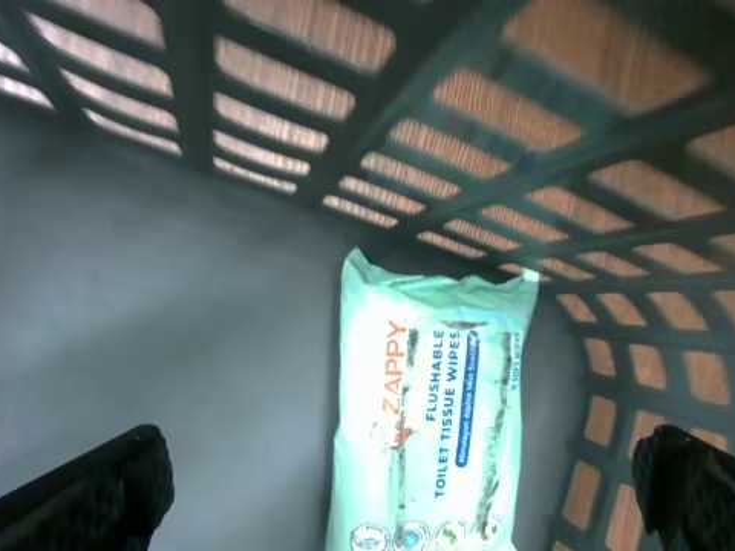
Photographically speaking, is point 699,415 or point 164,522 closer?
point 699,415

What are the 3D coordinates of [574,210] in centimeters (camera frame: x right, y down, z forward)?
(4.8, -1.5, 11.2)

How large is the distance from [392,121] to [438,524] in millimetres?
145

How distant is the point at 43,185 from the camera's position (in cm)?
16.9

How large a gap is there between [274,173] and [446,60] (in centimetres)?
8.8

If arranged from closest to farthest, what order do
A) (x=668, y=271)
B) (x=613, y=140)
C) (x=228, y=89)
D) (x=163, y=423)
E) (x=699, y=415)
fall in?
1. (x=613, y=140)
2. (x=228, y=89)
3. (x=668, y=271)
4. (x=699, y=415)
5. (x=163, y=423)

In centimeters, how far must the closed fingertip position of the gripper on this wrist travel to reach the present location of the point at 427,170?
6.3

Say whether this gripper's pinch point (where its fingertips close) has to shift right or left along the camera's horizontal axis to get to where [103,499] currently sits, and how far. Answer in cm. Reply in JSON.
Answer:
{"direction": "left", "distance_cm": 4.8}

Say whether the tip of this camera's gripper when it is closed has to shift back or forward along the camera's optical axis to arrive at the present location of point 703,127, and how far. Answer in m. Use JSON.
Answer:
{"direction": "back", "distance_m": 0.027}

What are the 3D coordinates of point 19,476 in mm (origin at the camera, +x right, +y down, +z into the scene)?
(-113, 66, 171)

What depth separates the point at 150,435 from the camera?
9.4cm

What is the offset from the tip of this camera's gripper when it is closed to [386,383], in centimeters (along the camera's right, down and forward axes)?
(0.0, 0.3, 7.6)

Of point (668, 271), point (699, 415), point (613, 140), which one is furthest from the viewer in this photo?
point (699, 415)

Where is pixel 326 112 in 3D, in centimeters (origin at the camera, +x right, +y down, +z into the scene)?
(-0.8, -3.3, 10.2)

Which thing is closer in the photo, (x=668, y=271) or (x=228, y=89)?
(x=228, y=89)

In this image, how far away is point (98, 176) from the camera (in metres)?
0.172

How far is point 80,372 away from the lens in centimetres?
17.4

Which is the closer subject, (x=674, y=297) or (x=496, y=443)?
(x=674, y=297)

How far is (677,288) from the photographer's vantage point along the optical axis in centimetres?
13.8

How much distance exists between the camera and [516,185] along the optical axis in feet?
0.358

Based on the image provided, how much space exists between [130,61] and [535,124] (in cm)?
8.3

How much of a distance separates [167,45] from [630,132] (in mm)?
83

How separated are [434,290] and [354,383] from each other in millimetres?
43

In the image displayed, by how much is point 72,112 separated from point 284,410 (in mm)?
119

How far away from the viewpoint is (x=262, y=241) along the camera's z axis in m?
0.185

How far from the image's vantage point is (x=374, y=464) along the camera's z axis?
17.2 centimetres

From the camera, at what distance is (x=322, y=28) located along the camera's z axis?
75 mm
